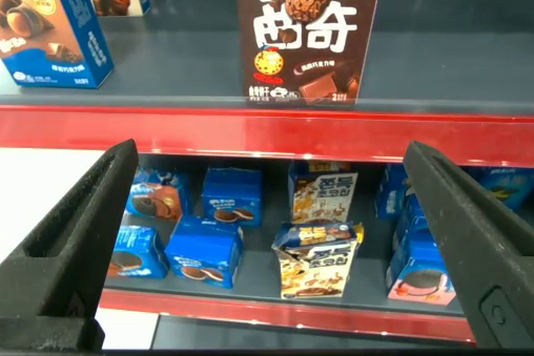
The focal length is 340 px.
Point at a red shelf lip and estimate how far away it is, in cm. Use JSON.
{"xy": [244, 125], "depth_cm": 28.4}
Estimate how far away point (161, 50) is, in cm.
35.0
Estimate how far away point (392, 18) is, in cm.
36.9
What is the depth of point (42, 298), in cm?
6.8
